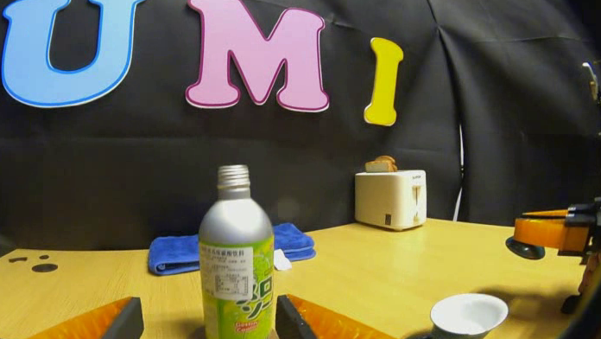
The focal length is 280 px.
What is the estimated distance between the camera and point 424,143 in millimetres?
870

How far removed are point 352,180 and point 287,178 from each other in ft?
0.704

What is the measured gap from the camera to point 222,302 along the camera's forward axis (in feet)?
0.618

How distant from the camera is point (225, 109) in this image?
51.0cm

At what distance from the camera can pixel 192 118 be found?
1.566 ft

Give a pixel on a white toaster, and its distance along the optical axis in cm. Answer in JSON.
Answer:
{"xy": [390, 199], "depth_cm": 67.0}

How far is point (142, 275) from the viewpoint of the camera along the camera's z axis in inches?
14.27

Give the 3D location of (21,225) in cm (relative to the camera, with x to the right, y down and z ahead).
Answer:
(-53.3, 13.2, 32.2)

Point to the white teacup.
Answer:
[469,314]

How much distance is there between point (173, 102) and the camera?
0.451m

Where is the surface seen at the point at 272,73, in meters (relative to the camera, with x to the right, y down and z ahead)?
(-0.047, -0.226, 0.543)

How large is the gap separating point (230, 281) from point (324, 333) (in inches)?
4.16

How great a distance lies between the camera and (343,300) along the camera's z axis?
32.0 cm

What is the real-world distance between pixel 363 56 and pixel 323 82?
0.177 metres

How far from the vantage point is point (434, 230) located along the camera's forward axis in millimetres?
634

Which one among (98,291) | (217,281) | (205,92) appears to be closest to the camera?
(217,281)

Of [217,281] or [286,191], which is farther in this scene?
[286,191]

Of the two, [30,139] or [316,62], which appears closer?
[30,139]

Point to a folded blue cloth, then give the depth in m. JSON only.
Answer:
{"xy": [177, 254], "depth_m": 0.407}

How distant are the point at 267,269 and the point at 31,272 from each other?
0.429 m
